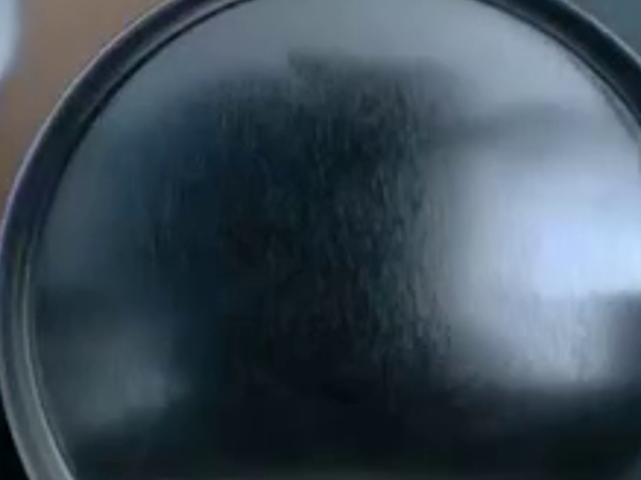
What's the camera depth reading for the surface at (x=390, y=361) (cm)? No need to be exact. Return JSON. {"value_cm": 8}
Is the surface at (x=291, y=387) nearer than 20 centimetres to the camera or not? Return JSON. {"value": true}
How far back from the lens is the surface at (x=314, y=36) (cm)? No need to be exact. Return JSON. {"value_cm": 9}
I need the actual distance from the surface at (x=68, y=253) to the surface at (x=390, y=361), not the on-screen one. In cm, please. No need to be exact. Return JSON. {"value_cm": 3}
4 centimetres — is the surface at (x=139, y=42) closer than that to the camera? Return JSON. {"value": false}
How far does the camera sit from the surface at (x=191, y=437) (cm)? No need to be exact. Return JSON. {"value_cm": 8}
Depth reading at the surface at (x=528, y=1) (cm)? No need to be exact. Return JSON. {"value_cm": 9}
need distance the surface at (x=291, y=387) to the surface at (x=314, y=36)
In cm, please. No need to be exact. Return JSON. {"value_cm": 3}
